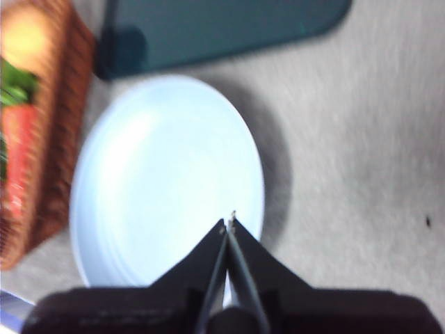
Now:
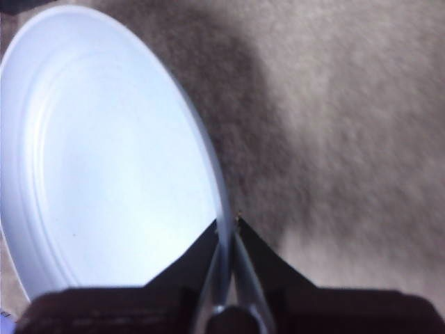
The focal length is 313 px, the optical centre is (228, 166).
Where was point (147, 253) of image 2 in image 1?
[189, 247]
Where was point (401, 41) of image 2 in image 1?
[359, 113]
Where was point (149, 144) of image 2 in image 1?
[202, 168]
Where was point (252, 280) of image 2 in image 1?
on the gripper
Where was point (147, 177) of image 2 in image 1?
[197, 191]
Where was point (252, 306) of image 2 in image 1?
on the gripper
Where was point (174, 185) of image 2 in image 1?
[217, 196]
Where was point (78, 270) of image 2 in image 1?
[128, 265]
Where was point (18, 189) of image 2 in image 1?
[92, 201]
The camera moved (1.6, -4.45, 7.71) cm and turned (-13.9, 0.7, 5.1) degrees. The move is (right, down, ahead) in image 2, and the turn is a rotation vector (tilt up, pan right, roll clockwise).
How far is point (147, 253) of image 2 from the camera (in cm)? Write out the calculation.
Match in image 1: (189, 247)
Lens distortion: small
Corrected for the turn = (189, 247) rotated by (13.9, -0.7, -5.1) degrees = (190, 173)
Shift in y = 173 - 253 = -80 px
Pixels from centre = 173 - 166 = 7 px
Depth = (focal length * move down - pixels from centre * move ahead) / shift = (313 * (-4.45) - 7 * 7.71) / (-80) = (-1392.85 - 53.97) / (-80) = -1446.82 / (-80) = 18.1 cm
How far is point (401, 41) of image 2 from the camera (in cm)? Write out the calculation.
Match in image 1: (359, 113)
Lens distortion: small
Corrected for the turn = (359, 113) rotated by (13.9, -0.7, -5.1) degrees = (356, 18)
Shift in x = 356 - 401 = -45 px
Pixels from centre = 356 - 228 = 128 px
Depth = (focal length * move right - pixels from centre * move ahead) / shift = (313 * 1.6 - 128 * 7.71) / (-45) = (500.8 - 986.88) / (-45) = -486.08 / (-45) = 10.8 cm
